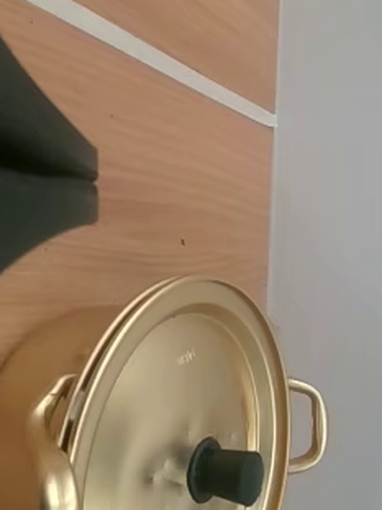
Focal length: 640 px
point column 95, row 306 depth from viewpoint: 30.6 centimeters
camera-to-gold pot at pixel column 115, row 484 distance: 23.7 centimeters
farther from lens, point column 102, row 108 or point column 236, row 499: Point column 102, row 108
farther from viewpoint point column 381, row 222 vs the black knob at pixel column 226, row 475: Point column 381, row 222
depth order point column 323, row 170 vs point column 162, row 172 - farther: Point column 323, row 170
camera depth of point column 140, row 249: 36.4 centimeters
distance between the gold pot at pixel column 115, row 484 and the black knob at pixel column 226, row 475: 5.0 centimeters
